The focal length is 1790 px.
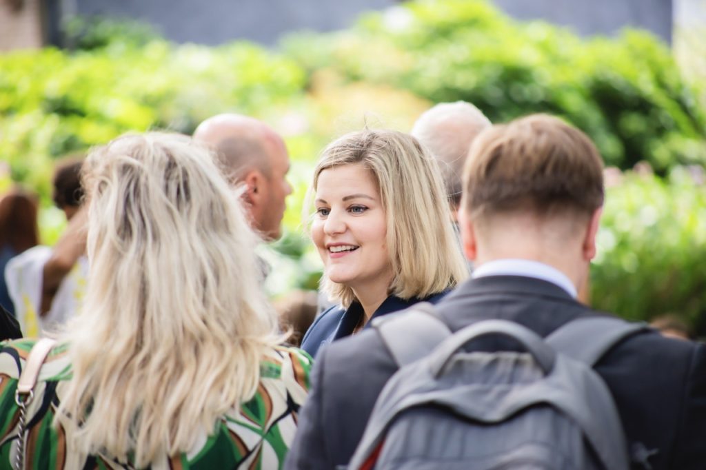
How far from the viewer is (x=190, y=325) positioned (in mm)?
4820

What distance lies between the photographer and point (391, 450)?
3502 mm

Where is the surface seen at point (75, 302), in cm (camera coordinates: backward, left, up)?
(-1081, 167, -41)

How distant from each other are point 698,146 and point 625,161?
4.05ft

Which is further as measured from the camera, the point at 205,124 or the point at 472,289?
the point at 205,124

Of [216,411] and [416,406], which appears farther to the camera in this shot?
[216,411]

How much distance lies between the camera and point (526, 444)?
3.40m

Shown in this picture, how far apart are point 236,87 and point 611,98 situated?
732 cm

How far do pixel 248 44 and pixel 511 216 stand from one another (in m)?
26.9

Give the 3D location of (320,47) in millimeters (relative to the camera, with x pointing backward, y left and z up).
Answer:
(-29750, 532, 3105)

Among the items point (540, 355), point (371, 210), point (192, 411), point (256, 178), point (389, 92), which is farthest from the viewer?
point (389, 92)

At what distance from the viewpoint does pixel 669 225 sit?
785 inches

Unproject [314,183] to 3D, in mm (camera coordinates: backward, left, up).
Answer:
(-7152, 153, 205)

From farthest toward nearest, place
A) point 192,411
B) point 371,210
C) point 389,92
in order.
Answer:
point 389,92 > point 371,210 > point 192,411

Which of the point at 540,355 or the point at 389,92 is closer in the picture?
the point at 540,355

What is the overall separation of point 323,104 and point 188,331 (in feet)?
72.9

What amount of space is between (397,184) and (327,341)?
2.20ft

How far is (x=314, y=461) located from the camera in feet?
13.2

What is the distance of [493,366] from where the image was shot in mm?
3639

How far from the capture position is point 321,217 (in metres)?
6.93

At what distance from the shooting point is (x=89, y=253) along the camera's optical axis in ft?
16.8

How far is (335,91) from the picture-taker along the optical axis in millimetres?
27437

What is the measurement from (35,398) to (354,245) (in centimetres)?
209
